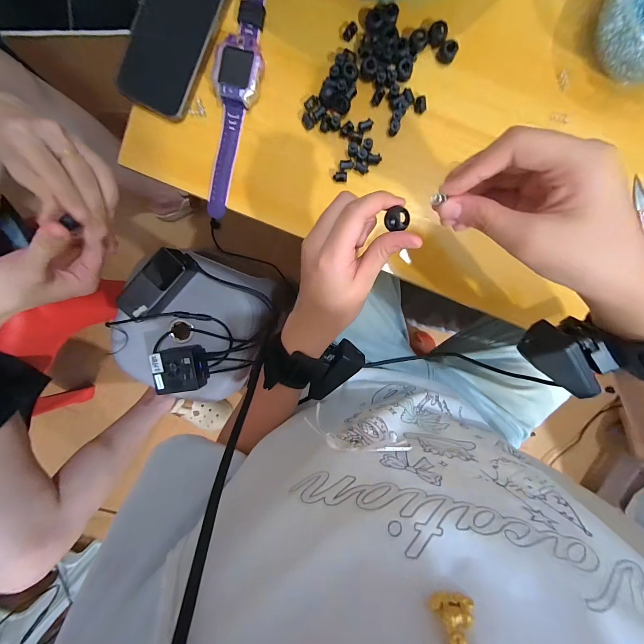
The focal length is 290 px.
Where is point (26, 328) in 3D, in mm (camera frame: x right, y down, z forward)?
(-567, 13, 553)

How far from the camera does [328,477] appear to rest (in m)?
0.170

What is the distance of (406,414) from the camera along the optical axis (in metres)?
0.260

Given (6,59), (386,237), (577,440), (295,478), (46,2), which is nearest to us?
(295,478)

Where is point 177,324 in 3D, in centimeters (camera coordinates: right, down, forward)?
(-27.0, 0.4, 53.8)

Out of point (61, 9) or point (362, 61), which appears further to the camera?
point (61, 9)

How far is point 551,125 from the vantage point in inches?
11.22

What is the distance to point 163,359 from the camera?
48.6 cm

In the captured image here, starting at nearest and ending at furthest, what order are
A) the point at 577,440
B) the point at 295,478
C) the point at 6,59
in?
the point at 295,478, the point at 6,59, the point at 577,440

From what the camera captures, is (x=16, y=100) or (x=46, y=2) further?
(x=46, y=2)

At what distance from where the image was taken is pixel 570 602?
11.7 cm

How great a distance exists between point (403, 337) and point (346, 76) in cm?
31.1

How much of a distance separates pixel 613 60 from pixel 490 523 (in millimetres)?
402

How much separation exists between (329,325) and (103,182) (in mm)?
248

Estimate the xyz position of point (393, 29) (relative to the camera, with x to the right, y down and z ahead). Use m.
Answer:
(0.067, -0.276, 0.272)

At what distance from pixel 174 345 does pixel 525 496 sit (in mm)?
544

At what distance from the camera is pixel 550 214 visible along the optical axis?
155 mm

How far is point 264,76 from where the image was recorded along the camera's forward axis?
0.291m

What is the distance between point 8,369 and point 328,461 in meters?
0.579

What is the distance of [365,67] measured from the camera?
0.277 m

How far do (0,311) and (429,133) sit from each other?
442 millimetres

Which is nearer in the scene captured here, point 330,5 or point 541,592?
point 541,592

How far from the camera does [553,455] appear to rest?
0.860 metres
